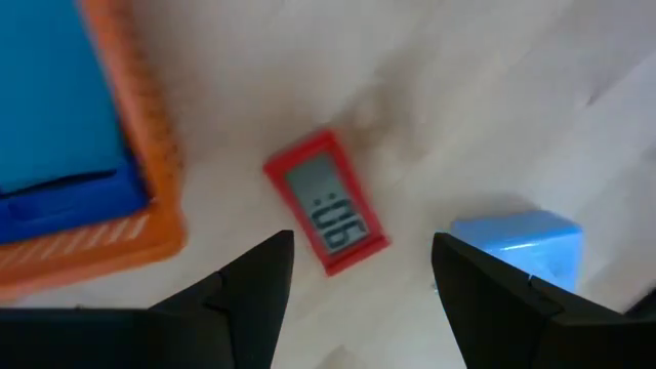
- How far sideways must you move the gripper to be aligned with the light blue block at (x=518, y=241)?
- 8.3 cm right.
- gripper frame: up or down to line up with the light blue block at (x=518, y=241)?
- Down.
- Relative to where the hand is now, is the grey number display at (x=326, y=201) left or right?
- Left.
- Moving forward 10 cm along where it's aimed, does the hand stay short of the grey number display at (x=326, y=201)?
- No.
